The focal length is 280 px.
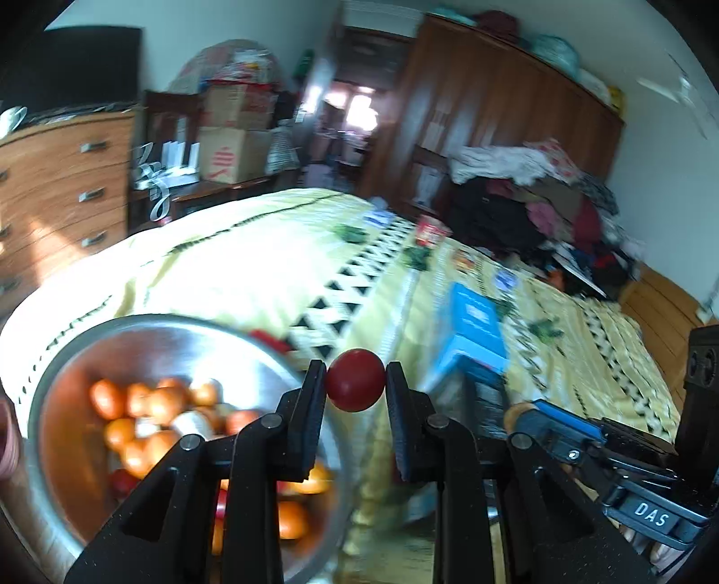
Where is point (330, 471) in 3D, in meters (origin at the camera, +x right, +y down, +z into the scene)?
(-0.024, 0.145, 0.201)

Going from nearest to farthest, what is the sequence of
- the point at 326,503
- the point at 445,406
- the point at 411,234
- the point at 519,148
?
the point at 326,503 → the point at 445,406 → the point at 411,234 → the point at 519,148

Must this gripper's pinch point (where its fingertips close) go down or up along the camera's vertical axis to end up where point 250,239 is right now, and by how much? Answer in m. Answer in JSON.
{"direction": "up", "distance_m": 0.177}

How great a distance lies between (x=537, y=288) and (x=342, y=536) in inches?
54.76

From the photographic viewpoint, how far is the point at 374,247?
2.845ft

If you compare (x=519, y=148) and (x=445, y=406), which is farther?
(x=519, y=148)

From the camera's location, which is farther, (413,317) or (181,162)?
(181,162)

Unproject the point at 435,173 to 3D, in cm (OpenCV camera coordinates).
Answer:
(56.2, -93.5, 185.0)

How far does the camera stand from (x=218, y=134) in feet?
3.940

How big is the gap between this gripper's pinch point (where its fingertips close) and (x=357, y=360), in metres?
0.024

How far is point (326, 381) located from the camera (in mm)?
108

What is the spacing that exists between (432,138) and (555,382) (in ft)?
6.111

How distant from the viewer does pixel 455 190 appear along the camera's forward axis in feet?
5.061

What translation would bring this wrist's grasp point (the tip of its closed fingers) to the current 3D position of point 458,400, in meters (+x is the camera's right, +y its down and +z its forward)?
(0.096, 0.064, 0.114)

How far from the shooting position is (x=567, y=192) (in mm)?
1265

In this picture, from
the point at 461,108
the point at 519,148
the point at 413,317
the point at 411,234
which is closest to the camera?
the point at 413,317

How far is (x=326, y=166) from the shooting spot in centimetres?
431.9

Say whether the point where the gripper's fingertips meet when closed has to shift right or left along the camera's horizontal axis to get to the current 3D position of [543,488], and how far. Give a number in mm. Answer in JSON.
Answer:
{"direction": "right", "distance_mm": 47}

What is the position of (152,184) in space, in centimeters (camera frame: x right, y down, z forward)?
(-91.0, -50.5, 88.5)

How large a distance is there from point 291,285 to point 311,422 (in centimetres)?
46.2

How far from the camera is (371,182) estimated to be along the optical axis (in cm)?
202.7

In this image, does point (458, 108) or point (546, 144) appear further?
point (458, 108)

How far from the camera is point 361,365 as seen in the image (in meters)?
0.107

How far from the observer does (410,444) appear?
0.220 ft

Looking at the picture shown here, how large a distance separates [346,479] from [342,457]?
2.4 centimetres

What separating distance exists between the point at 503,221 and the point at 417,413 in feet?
5.400

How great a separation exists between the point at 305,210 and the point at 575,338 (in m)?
1.177
